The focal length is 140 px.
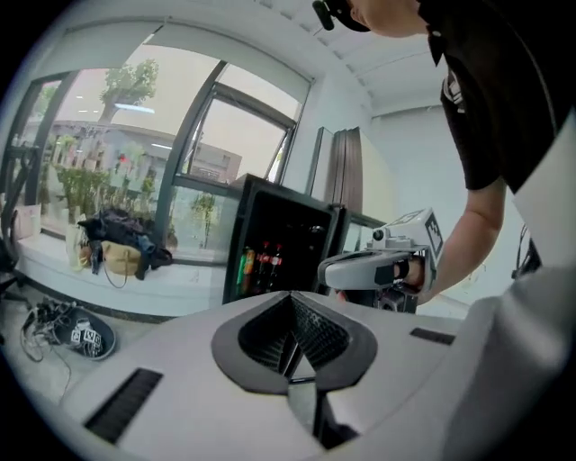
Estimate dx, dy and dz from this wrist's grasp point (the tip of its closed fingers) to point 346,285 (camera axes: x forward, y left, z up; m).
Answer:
(0.015, -0.052, -0.005)

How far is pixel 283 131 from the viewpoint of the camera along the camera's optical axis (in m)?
1.241

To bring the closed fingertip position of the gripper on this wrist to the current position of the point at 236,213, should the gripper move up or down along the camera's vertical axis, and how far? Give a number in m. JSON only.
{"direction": "up", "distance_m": 0.091}

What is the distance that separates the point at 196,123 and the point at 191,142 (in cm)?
15.6

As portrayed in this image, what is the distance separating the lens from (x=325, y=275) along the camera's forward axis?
0.132 meters

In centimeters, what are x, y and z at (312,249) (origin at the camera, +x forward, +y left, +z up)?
(56.9, -10.6, -9.3)

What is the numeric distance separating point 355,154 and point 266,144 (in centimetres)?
84.3

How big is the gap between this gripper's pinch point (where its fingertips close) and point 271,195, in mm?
308

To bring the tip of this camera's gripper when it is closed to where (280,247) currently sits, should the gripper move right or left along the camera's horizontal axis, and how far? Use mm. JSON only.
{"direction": "left", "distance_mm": 44}

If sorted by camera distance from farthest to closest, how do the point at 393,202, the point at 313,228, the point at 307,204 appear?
the point at 393,202 > the point at 313,228 > the point at 307,204

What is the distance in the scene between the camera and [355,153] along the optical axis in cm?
84.3

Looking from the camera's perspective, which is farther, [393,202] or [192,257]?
[393,202]

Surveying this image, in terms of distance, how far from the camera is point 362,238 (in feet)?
1.793

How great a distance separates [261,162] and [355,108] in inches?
55.93

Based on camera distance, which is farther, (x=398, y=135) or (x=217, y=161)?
(x=398, y=135)

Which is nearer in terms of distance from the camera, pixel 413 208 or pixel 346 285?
pixel 346 285

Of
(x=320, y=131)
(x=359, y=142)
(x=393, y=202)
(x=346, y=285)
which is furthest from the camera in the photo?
(x=393, y=202)

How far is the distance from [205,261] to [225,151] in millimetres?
980

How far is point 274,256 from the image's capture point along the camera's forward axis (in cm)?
63.9

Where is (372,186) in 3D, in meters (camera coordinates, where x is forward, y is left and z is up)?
(0.876, -0.614, 0.301)

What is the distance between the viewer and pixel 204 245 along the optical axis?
1074mm

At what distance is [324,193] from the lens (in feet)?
3.446

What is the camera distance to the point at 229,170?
1104mm

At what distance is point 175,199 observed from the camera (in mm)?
878

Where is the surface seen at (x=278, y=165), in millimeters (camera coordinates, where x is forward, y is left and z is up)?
(1229, 89, 602)

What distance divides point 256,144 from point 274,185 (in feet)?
3.591

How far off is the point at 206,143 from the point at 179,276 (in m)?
1.086
